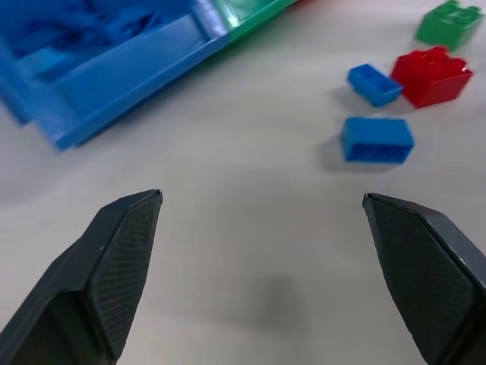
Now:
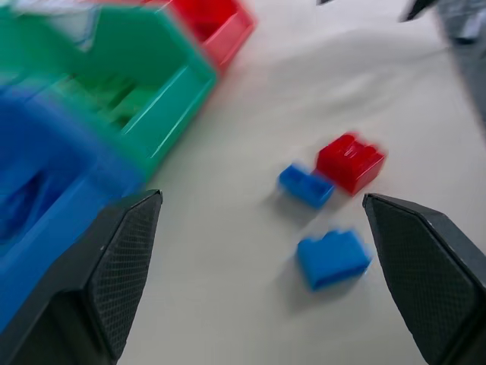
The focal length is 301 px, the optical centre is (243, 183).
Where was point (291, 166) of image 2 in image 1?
[368, 64]
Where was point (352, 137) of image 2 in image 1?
[440, 49]
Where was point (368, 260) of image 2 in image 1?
[413, 144]
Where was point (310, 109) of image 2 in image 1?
[405, 30]
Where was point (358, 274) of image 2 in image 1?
[397, 160]
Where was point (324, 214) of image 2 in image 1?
[383, 113]
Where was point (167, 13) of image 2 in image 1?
out of view
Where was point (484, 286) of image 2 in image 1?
on the gripper
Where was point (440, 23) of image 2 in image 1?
out of view
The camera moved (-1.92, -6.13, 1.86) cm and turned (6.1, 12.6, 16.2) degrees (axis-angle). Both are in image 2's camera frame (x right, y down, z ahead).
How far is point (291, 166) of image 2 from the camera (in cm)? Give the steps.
In image 1: (368, 64)
Lens distortion: small
With the camera's turn undone = (368, 64) rotated by (-6.1, -12.6, -16.2) degrees = (264, 86)
Parallax in y = 86 - 166 = -80 px
Pixels from centre = 86 - 183 = -97 px
Depth = (focal length * move down - pixels from centre * move ahead) / parallax = (301 * (-6.13) - (-97) * 1.86) / (-80) = (-1845.13 - (-180.42)) / (-80) = -1664.71 / (-80) = 20.8 cm
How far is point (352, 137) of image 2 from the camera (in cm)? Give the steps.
In image 1: (440, 49)
Lens distortion: small
With the camera's turn undone = (440, 49) rotated by (-6.1, -12.6, -16.2) degrees = (317, 62)
Parallax in y = 62 - 137 = -75 px
Pixels from centre = 62 - 183 = -121 px
Depth = (focal length * move down - pixels from centre * move ahead) / parallax = (301 * (-6.13) - (-121) * 1.86) / (-75) = (-1845.13 - (-225.06)) / (-75) = -1620.07 / (-75) = 21.6 cm
